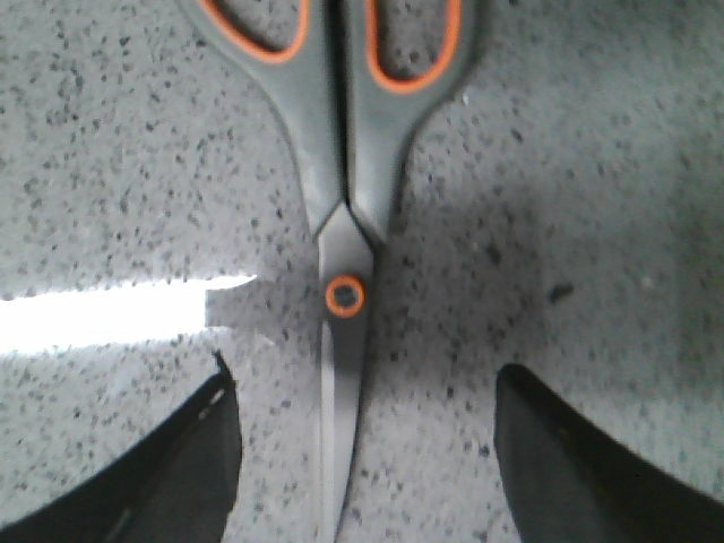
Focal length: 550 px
**Question:** Quick one: lateral offset from the jaws to the scissors, in mm? Roughly is fine. Don't use digits.
**Answer:** left four millimetres

**Question:** Would the scissors remain out ahead of the end effector after it moves 30 millimetres forward? True or false?
**Answer:** true

**Question:** From the gripper's perspective, how far above or below its aim is the scissors, in mm? Roughly is fine. Don't use digits.
**Answer:** up forty-six millimetres

